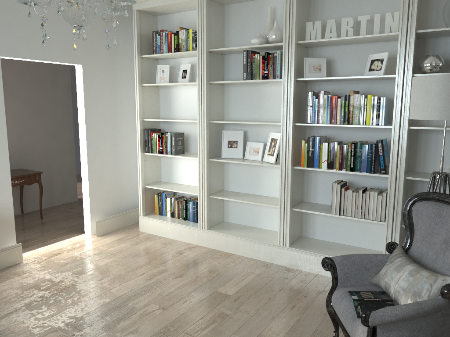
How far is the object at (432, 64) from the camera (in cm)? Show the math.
Opposite edges: (418, 64), (444, 64)
Physical size ≈ 20.4 cm
Apparent size = 444 - 418 = 26 px
Focal length ≈ 390 px
Depth = focal length × physical size / apparent size = 390 × 20.4 / 26 = 306.0 cm
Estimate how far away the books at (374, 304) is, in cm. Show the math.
Opposite edges: (353, 304), (394, 304)
Physical size ≈ 23.7 cm
Apparent size = 394 - 353 = 41 px
Depth = focal length × physical size / apparent size = 390 × 23.7 / 41 = 225.4 cm
